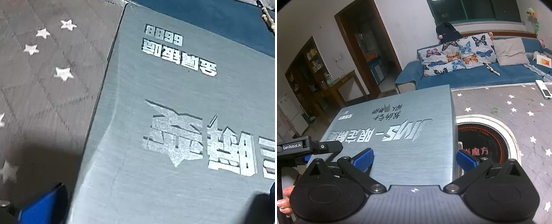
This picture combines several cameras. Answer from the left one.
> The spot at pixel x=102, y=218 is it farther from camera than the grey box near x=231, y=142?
No
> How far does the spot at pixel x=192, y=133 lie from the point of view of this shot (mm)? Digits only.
146
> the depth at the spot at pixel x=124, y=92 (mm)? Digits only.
147
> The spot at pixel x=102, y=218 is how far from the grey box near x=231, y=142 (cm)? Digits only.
7.5
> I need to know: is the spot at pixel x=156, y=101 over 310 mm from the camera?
No
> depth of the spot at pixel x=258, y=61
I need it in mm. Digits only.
189
